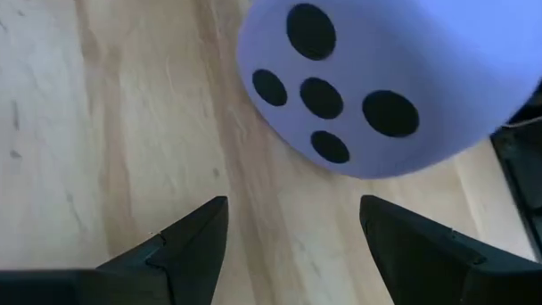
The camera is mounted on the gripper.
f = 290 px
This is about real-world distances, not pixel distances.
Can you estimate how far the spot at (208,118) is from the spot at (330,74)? 2.2 inches
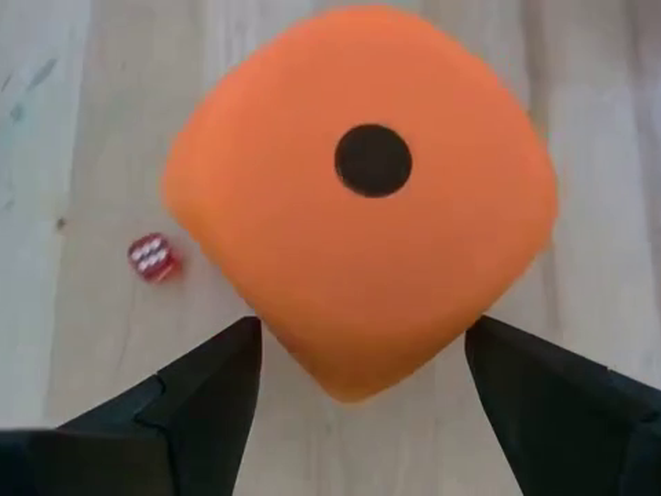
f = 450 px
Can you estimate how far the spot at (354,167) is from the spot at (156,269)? 3.8 inches
